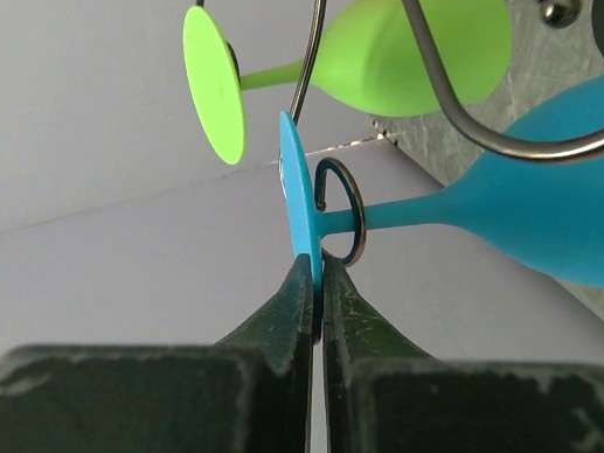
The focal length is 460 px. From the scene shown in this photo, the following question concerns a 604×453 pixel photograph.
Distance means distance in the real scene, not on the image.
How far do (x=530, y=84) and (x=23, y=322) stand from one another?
1.754ft

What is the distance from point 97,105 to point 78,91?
2.3 centimetres

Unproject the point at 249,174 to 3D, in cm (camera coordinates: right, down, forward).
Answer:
(-7.1, -7.1, 62.9)

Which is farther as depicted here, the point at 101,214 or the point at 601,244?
the point at 101,214

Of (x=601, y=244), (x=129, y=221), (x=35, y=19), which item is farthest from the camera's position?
(x=129, y=221)

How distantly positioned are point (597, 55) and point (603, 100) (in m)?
0.300

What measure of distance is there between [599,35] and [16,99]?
526 mm

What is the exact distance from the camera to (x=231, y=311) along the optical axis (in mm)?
460

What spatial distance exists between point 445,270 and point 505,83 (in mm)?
211

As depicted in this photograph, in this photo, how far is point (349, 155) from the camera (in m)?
0.678

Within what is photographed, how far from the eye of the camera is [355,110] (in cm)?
67.0

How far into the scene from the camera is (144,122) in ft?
1.724

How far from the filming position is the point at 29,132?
1.558 ft

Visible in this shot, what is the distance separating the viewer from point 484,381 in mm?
33

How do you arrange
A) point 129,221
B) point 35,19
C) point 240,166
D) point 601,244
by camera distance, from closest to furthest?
point 601,244
point 35,19
point 129,221
point 240,166

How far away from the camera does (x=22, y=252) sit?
19.80 inches

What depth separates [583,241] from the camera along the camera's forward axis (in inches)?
5.35

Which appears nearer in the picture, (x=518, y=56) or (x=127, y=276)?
(x=518, y=56)

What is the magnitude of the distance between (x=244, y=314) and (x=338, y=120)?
1.113ft

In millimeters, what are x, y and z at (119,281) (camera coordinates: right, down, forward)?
(-186, 57, 481)

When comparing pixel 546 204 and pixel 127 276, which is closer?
pixel 546 204

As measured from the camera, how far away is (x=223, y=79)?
20.6 cm

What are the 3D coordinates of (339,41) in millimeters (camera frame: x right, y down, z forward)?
(19, -96, 232)
